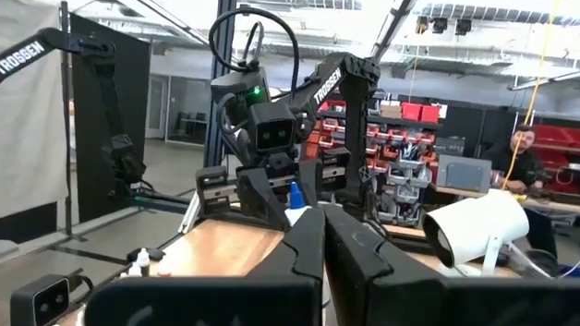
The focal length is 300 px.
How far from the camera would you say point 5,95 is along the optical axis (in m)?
1.72

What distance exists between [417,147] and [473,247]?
1776 millimetres

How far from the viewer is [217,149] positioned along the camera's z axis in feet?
2.46

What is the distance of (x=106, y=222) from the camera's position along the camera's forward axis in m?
2.73

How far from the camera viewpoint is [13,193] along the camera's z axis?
6.123 ft

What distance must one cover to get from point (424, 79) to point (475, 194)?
2.82m

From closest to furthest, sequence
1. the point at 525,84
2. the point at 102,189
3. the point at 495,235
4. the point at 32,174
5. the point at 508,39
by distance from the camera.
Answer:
the point at 495,235
the point at 32,174
the point at 102,189
the point at 508,39
the point at 525,84

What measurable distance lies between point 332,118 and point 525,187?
1518 mm

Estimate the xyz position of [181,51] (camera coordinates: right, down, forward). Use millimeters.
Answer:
(-1618, -1667, 4463)

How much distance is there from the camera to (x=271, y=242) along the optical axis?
0.66m

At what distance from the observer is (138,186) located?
810mm

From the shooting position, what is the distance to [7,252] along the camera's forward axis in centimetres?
191.3

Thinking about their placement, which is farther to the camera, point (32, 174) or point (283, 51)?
point (283, 51)

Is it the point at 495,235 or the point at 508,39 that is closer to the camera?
the point at 495,235

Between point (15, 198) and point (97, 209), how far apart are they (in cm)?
72.7

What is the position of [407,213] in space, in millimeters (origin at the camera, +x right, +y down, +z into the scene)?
(888, 383, 2238)

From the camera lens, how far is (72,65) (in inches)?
82.39

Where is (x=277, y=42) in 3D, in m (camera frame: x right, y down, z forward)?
(-0.166, -1.608, 4.004)

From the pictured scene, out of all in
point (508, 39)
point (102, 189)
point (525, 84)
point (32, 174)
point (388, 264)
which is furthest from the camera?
point (525, 84)

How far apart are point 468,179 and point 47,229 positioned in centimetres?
303.2

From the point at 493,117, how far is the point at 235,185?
490.0cm

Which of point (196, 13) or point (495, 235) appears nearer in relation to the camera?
point (495, 235)

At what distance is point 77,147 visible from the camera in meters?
2.24
